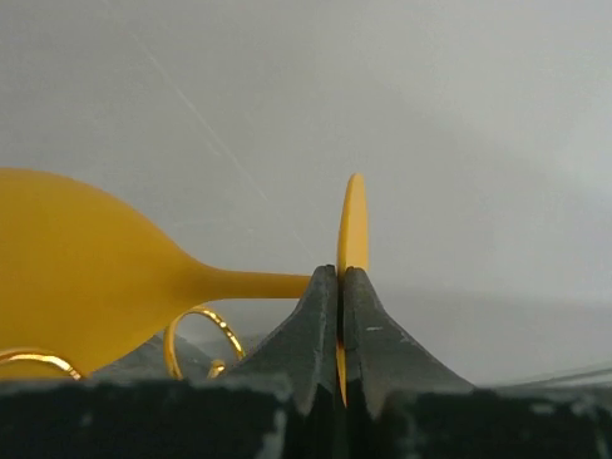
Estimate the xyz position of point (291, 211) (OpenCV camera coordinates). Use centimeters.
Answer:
(-1.4, -1.9, 57.0)

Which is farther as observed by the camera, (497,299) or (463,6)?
(497,299)

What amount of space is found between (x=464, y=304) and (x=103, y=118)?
505mm

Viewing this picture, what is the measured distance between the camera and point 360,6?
0.39 metres

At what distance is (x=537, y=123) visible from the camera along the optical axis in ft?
1.55

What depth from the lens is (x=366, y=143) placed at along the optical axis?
0.49 meters

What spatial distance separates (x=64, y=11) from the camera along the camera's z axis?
0.39 m

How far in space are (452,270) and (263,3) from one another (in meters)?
0.41

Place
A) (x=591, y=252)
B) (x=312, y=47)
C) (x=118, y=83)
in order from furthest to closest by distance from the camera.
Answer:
(x=591, y=252)
(x=118, y=83)
(x=312, y=47)

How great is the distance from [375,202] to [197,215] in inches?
7.29

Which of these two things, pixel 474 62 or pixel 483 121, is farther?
pixel 483 121

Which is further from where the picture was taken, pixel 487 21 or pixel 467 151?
pixel 467 151

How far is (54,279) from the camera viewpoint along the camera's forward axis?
17.1 cm

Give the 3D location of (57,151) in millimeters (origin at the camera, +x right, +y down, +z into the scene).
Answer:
(-221, -70, 500)

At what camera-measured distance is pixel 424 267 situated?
25.83 inches

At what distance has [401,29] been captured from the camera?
0.40 metres

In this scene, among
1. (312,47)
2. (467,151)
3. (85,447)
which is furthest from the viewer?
(467,151)

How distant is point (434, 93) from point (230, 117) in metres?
0.17

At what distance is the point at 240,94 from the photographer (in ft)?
1.48

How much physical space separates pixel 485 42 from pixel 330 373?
39.1 cm

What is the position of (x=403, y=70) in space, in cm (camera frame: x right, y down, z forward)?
(8.0, -12.9, 43.1)

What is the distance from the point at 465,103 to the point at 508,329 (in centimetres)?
45.1

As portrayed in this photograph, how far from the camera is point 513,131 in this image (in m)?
0.48
